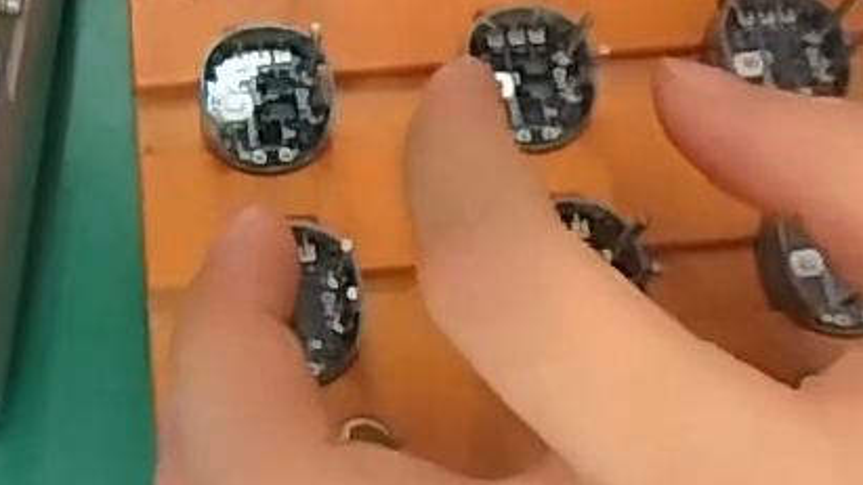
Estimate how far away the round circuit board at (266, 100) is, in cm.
23.5
